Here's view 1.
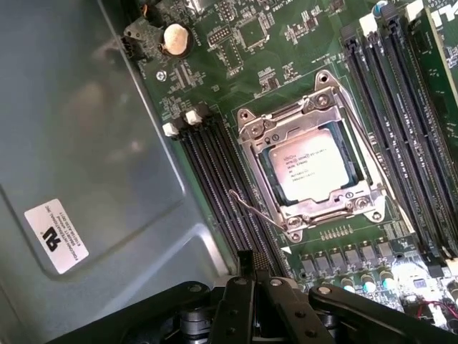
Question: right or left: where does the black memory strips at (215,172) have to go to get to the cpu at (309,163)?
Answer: right

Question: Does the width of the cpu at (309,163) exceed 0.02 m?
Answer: yes

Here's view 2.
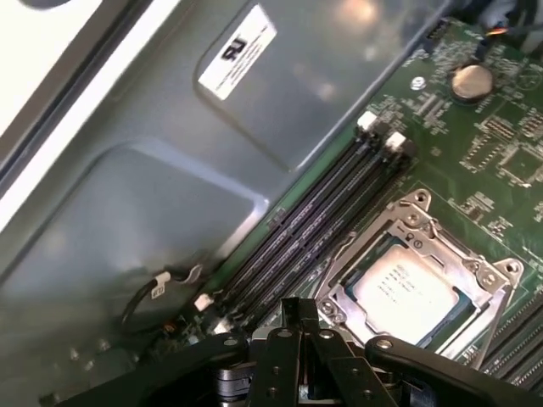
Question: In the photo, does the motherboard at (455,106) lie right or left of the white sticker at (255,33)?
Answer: right

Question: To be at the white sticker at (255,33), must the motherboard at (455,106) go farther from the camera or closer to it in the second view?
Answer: closer

